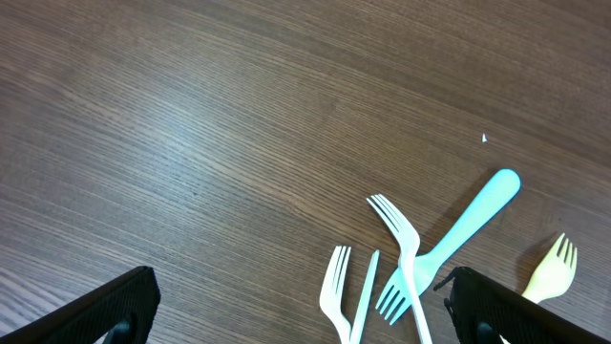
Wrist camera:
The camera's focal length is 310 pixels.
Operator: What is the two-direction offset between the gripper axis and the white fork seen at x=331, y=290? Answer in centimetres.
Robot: Aligning the claw with the white fork seen at x=331, y=290 in the gripper frame takes 1.9 cm to the right and 10.5 cm down.
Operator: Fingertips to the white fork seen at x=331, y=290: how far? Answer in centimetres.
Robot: Around 14.3 cm to the white fork seen at x=331, y=290.
